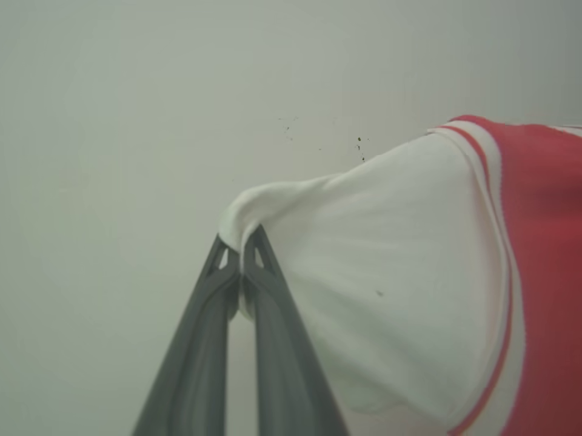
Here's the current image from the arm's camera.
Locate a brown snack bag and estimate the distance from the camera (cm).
Not in the image
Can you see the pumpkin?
Nope
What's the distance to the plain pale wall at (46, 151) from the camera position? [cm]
33.5 cm
